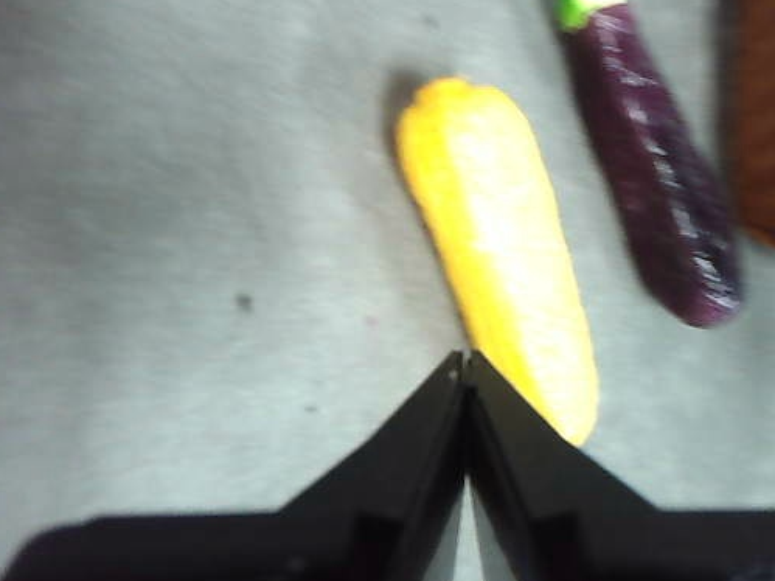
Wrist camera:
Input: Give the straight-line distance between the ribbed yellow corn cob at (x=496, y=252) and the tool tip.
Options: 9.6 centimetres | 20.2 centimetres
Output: 9.6 centimetres
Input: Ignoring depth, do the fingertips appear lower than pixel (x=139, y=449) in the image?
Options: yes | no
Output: no
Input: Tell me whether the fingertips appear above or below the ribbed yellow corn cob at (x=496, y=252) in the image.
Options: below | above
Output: below
